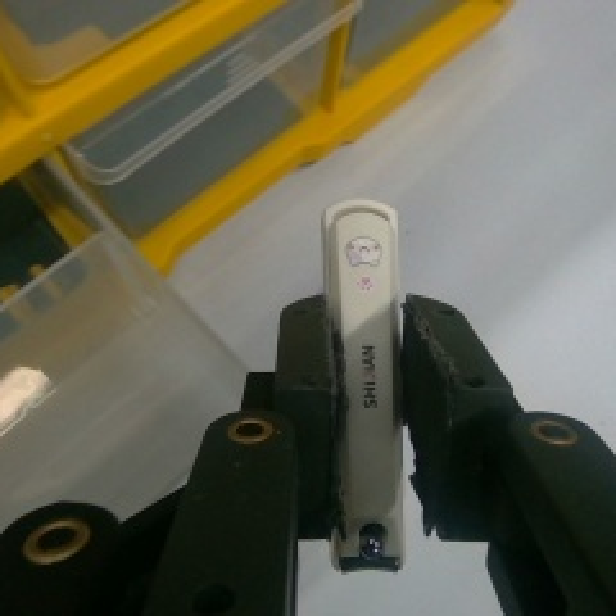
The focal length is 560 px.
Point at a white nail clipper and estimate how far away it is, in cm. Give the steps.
Location: (358, 222)
Edge pixels: (359, 201), (368, 568)
Apparent span = sqrt((368 - 359)^2 + (568 - 201)^2) = 367 px
Real span: about 5.8 cm
Depth = focal length * real span / apparent span = 560 * 5.8 / 367 = 8.9 cm
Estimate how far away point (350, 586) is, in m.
0.224
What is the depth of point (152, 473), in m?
0.230
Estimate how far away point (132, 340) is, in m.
0.247
